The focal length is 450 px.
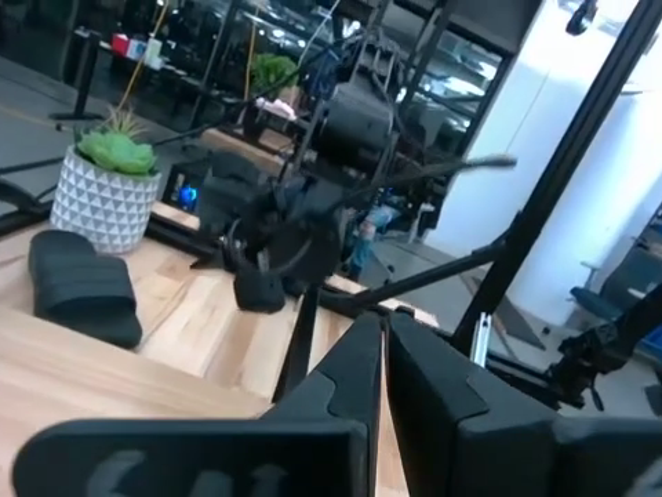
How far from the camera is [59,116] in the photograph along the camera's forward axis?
391.5cm

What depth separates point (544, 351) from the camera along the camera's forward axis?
370.2 centimetres

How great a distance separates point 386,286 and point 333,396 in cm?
76.0

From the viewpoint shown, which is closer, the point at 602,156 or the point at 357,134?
the point at 357,134

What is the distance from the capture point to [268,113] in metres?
2.431

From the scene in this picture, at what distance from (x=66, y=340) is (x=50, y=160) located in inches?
125.54

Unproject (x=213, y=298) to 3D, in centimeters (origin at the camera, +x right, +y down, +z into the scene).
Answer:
(-17.8, 7.6, 67.8)

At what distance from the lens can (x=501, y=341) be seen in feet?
11.588

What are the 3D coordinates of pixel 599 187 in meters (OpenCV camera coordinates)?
(2.565, -0.586, 4.202)

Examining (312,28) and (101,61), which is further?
(312,28)

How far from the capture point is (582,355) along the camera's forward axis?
85.1 centimetres

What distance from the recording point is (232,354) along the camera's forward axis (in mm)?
570

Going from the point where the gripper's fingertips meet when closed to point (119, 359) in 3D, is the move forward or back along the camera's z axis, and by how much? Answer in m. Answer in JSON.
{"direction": "forward", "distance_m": 0.306}

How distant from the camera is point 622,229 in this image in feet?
13.728

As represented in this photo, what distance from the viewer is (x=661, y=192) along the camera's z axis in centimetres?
409.0

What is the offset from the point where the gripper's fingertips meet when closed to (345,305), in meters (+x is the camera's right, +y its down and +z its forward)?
(0.015, 0.085, 0.707)

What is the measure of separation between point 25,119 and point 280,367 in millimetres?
3995

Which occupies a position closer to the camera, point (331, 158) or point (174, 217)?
point (331, 158)

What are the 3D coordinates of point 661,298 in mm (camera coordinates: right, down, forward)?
(583, 89, 770)

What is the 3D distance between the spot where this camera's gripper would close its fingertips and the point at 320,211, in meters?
0.266

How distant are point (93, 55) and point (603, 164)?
4864 mm

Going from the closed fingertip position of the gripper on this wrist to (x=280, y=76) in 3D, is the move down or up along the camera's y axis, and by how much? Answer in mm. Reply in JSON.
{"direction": "up", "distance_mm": 842}

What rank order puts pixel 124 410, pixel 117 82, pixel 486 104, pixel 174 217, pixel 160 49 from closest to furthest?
pixel 124 410
pixel 174 217
pixel 160 49
pixel 117 82
pixel 486 104

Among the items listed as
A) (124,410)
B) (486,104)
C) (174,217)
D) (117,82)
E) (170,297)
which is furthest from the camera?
(486,104)

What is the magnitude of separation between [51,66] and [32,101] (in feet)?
2.168

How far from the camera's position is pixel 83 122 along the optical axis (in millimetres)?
4088

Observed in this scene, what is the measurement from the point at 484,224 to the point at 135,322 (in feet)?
16.179
